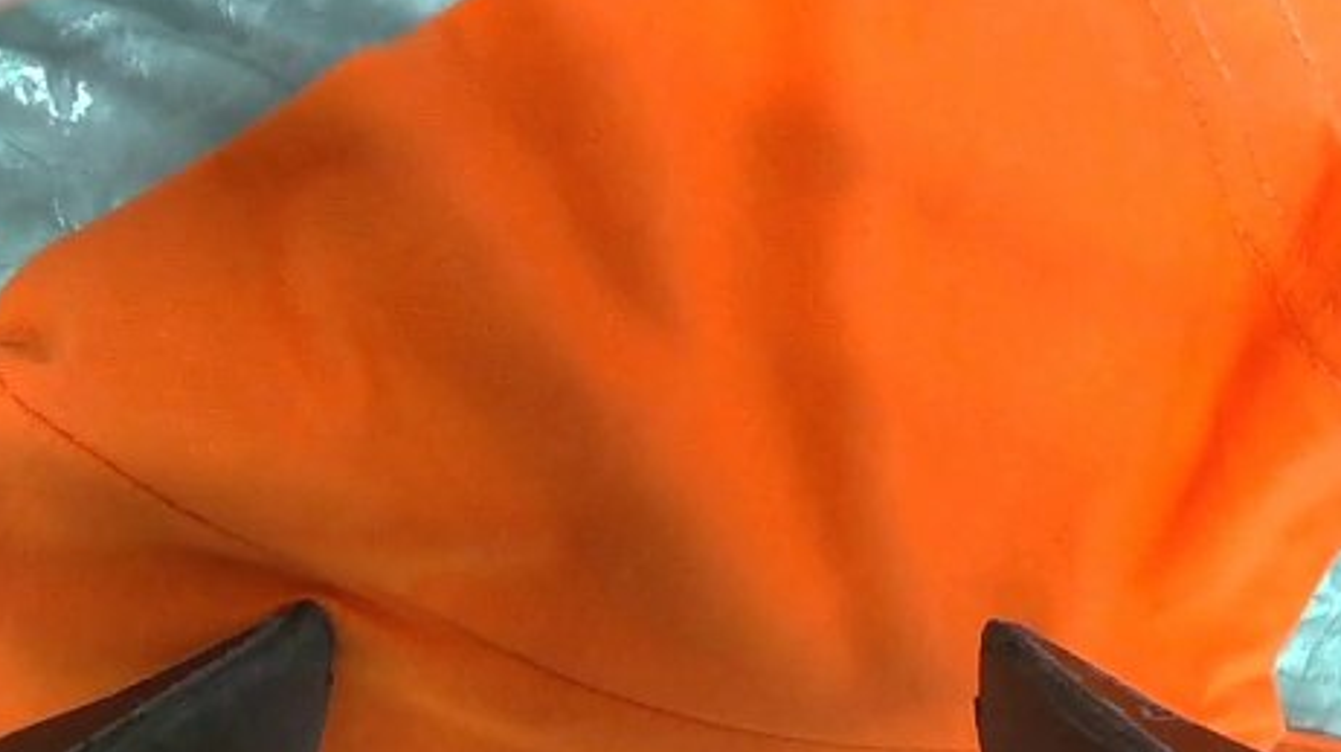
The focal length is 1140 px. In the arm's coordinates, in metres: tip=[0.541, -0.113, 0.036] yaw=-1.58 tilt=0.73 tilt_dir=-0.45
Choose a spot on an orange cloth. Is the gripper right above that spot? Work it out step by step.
Orange cloth: pixel (918, 230)
Where the gripper would land: (616, 609)
Gap right in the picture ~ 0.045 m
Gap up in the picture ~ 0.052 m
Picture right, in the arm's axes = (cos(yaw), sin(yaw)) = (cos(-1.58), sin(-1.58)) = (-0.009, -1.000)
Picture up, in the arm's axes = (-sin(yaw), cos(yaw)) = (1.000, -0.009)
Move = gap right * picture right + gap up * picture up = 0.045 * (-0.009, -1.000) + 0.052 * (1.000, -0.009) = (0.052, -0.045) m
Goal = tip + move = (0.541, -0.113) + (0.052, -0.045) = (0.593, -0.158) m
Distance to move = sqrt(0.052**2 + (-0.045)**2) = 0.069 m
Lined up (within 0.02 m)? 0.069 >= 0.02, so no
